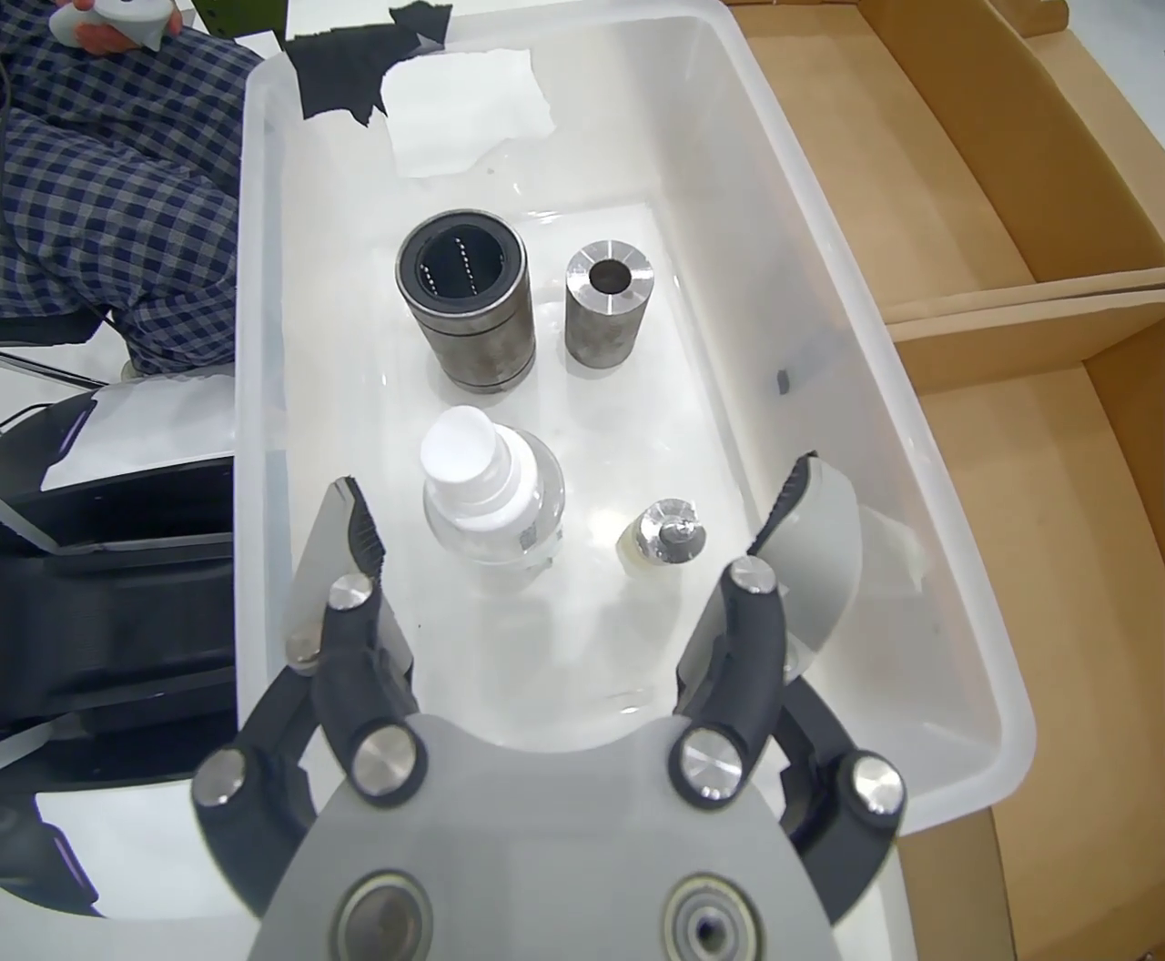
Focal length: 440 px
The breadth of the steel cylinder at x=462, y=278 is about 4.7 centimeters.
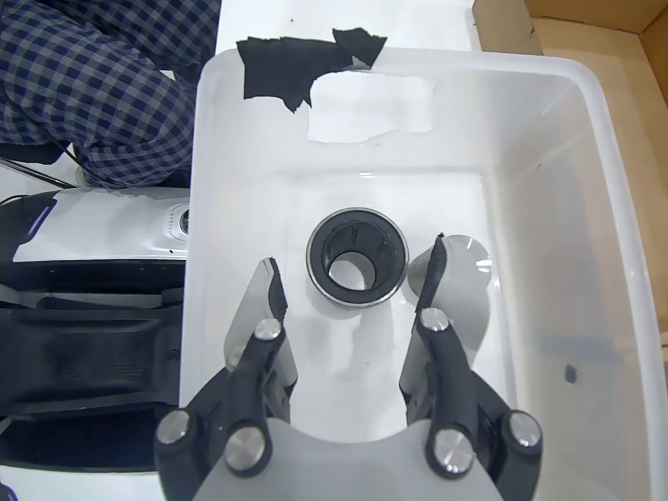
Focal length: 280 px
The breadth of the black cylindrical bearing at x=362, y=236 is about 5.0 centimeters.
